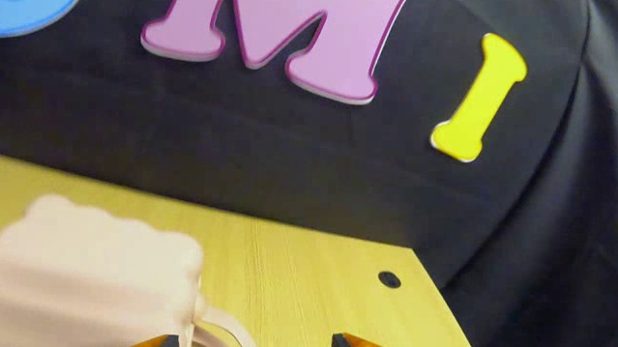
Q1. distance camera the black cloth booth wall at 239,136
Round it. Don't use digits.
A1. Twenty inches.

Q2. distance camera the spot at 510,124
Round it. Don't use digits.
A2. Twenty-three inches.

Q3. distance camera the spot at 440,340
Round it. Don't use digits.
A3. Eighteen inches.

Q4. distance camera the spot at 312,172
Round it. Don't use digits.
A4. Twenty-two inches.

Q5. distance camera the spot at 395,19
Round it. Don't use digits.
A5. Seventeen inches.

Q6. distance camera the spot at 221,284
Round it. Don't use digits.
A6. Seventeen inches.

